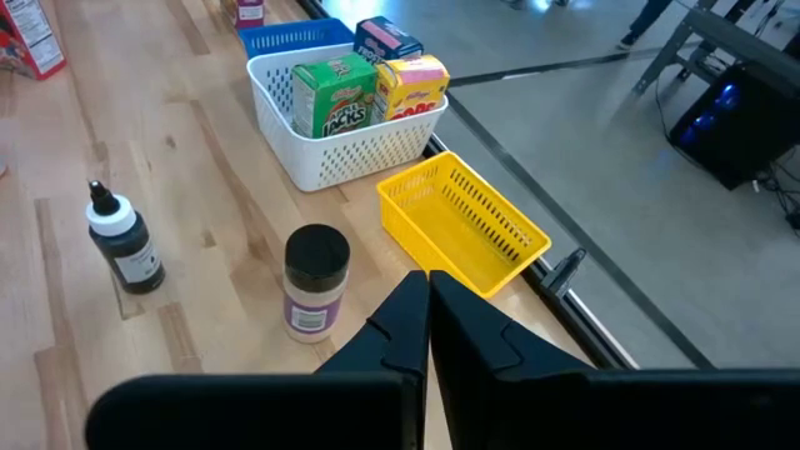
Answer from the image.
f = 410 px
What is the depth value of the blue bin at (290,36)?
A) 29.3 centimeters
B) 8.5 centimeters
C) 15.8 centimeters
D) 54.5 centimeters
D
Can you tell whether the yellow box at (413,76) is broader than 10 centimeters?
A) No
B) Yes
A
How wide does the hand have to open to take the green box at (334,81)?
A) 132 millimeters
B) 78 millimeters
B
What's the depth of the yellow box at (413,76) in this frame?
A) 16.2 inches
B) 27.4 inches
A
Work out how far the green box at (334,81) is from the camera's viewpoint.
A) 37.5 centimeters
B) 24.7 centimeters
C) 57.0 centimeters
A
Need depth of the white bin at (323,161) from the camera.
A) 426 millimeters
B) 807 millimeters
A
